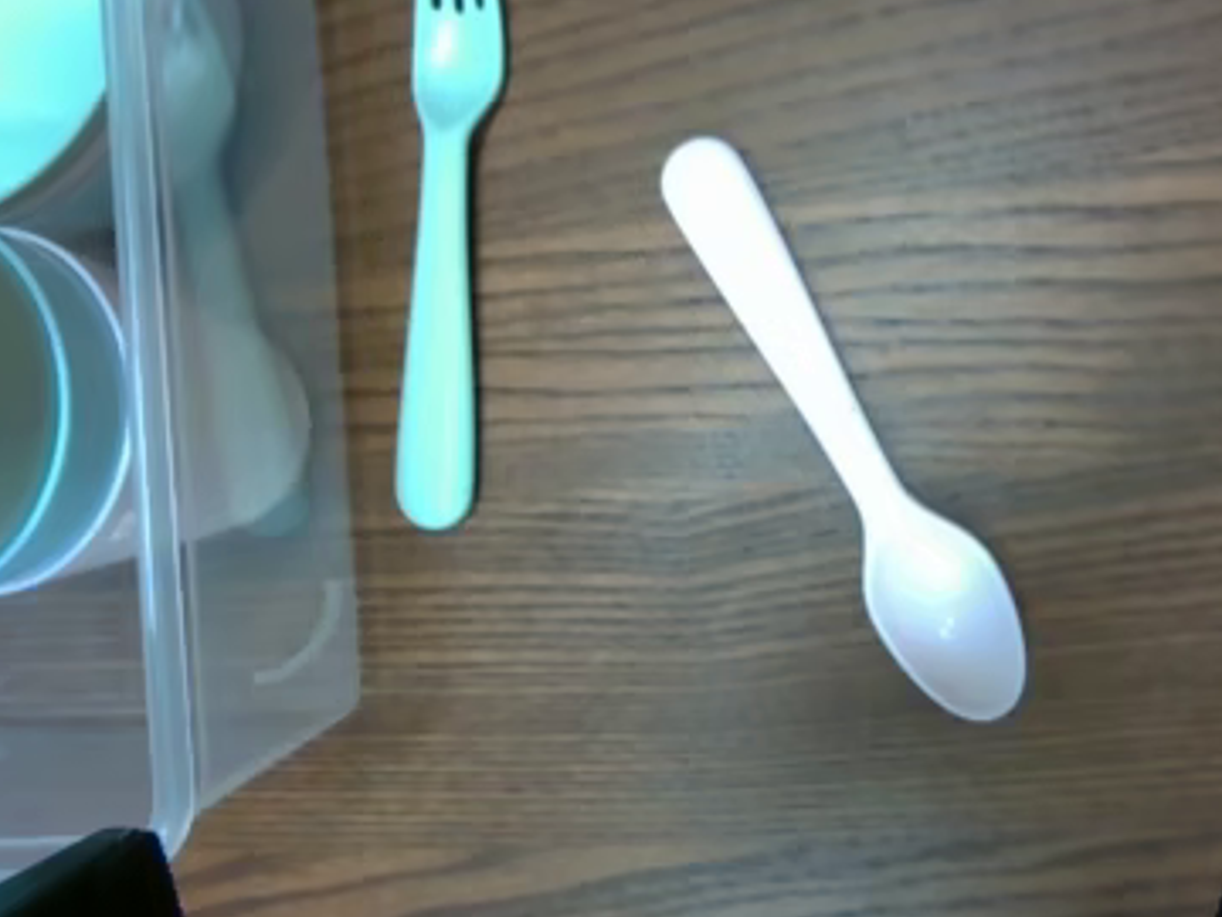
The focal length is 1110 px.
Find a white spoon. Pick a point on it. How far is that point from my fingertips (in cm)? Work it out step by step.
Where the fingertips would meet: pixel (676, 896), depth ≈ 9.5 cm
White spoon: pixel (935, 585), depth ≈ 26.6 cm
Forward = object depth − fingertip depth = 26.6 − 9.5 = 17.1 cm
Right of the fingertips ≈ 6.2 cm
Down from the fingertips ≈ -1.2 cm
Total distance = √(forward² + right² + down²) = √(17.1² + 6.2² + (-1.2)²) = 18.2 cm
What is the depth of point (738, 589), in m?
0.29
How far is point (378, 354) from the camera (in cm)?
30.3
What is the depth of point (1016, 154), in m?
0.27
